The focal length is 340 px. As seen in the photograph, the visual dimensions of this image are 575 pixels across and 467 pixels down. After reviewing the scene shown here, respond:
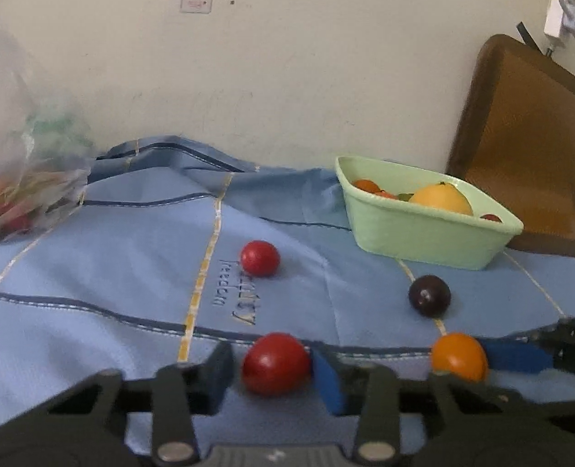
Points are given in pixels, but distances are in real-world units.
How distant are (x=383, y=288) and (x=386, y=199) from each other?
6.5cm

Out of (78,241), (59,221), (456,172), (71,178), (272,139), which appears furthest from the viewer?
(456,172)

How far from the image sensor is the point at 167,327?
0.575ft

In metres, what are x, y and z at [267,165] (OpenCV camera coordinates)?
(-0.024, -0.084, 0.417)

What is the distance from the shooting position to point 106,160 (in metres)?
0.35

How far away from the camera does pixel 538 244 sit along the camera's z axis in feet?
1.18

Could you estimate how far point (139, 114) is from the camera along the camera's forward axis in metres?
0.36

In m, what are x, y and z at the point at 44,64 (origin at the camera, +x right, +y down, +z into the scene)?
(-0.285, -0.214, 0.293)

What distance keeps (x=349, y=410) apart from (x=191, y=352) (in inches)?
3.81

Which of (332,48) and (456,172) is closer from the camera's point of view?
(332,48)

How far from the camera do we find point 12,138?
0.23 meters

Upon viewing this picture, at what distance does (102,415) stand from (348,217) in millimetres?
282

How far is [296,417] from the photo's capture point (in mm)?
136

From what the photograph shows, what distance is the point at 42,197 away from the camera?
255 mm

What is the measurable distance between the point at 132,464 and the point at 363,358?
146 millimetres

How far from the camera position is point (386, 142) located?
1.382 ft

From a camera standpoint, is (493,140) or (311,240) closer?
(311,240)

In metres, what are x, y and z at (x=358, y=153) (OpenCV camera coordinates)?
(0.091, -0.104, 0.425)

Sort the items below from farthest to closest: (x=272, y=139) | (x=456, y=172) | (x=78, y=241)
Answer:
(x=456, y=172) > (x=272, y=139) > (x=78, y=241)

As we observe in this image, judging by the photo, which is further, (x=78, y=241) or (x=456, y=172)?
(x=456, y=172)

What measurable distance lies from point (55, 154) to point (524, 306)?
1.509ft

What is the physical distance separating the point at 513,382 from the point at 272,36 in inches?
15.35

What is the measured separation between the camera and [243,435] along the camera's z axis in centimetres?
12.4
